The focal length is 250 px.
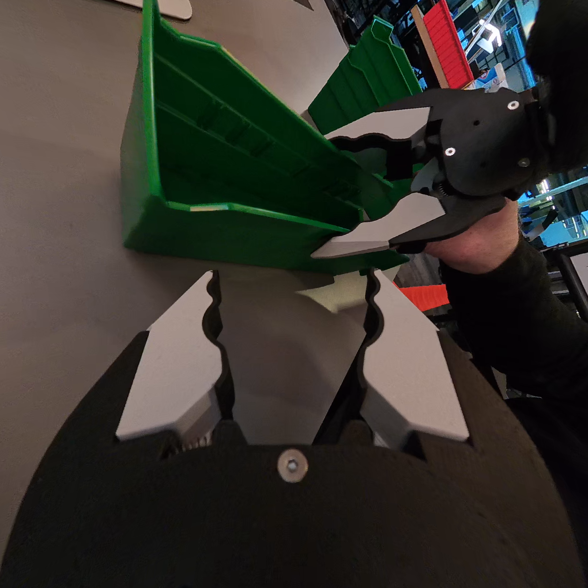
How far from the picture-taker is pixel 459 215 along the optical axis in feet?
0.543

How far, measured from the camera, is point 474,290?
0.919 ft

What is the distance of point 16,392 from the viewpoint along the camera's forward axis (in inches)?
5.24

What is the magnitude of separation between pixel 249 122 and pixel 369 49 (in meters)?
0.296

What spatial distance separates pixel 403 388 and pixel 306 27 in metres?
0.729

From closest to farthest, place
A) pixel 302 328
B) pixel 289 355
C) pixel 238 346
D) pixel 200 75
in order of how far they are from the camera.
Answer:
pixel 200 75 → pixel 238 346 → pixel 289 355 → pixel 302 328

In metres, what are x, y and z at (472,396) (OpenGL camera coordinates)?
(0.048, -0.028, -0.066)

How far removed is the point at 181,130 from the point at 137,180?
3.08 inches

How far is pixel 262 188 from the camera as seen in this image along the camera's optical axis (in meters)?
0.256

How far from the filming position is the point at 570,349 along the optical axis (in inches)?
11.99

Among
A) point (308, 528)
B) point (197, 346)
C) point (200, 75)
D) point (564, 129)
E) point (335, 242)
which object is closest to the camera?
point (308, 528)

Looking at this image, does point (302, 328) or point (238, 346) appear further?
point (302, 328)

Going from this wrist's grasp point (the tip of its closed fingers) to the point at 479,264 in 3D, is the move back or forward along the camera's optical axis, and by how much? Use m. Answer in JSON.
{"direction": "forward", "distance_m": 0.077}

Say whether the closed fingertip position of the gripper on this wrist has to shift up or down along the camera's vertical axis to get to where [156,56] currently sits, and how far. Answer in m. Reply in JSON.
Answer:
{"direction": "up", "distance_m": 0.113}

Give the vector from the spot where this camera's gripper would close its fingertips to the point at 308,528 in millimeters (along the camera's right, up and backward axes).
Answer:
(2, -55, 110)

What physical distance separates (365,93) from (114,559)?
49.2cm

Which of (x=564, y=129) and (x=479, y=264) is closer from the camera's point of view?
(x=564, y=129)

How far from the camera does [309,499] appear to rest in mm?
45

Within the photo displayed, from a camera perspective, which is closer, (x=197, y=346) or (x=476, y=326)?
(x=197, y=346)

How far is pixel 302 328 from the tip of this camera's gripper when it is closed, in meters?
0.147

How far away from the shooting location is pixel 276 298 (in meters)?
0.273

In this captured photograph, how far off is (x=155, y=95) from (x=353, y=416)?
361 mm

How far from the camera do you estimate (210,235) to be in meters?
0.161

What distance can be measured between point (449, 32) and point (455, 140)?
180.0cm

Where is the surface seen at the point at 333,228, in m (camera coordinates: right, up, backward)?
(0.030, 0.050, -0.187)

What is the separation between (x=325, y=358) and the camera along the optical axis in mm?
301

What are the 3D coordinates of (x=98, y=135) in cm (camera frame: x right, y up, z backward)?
(-15.3, 12.4, -19.3)
